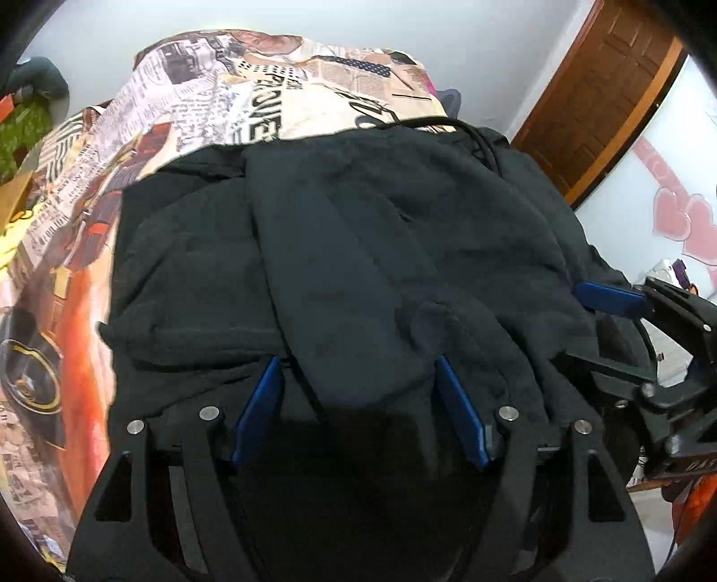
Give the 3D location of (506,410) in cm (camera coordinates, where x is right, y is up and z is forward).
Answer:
(4.6, -3.9, 7.2)

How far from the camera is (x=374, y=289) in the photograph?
0.134 m

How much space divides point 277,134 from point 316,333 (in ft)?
0.816

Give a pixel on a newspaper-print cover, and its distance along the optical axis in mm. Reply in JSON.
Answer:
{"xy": [269, 108], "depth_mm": 272}

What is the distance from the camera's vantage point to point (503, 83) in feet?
4.389

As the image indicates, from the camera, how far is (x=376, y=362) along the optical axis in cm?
11.0

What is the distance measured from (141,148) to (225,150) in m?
0.222

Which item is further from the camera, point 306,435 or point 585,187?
point 585,187

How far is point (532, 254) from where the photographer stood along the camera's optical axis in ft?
0.489

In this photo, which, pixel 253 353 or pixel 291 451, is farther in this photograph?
pixel 253 353

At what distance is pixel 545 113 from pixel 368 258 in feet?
7.413

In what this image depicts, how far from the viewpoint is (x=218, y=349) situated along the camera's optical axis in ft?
0.417

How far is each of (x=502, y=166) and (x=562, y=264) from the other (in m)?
0.151

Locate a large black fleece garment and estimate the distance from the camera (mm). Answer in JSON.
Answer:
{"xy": [359, 251], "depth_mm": 145}

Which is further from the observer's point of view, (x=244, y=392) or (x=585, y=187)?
(x=585, y=187)

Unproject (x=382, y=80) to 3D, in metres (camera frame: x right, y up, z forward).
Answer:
(0.054, 0.498, 0.518)

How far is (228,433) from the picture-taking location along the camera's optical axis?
0.208 feet

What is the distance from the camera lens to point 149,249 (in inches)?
5.83

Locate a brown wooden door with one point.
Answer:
(596, 99)

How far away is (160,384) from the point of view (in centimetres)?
12.2
